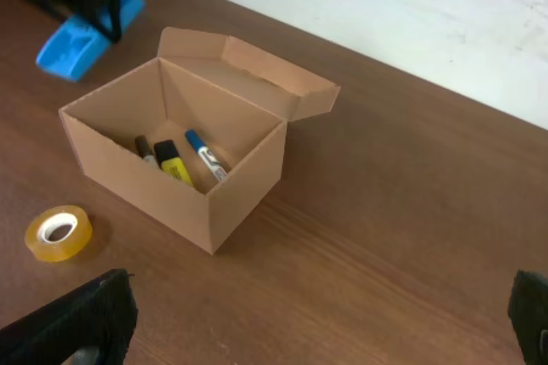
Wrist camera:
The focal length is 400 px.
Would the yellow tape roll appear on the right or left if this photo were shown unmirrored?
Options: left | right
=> left
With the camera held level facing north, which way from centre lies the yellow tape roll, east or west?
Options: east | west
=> west
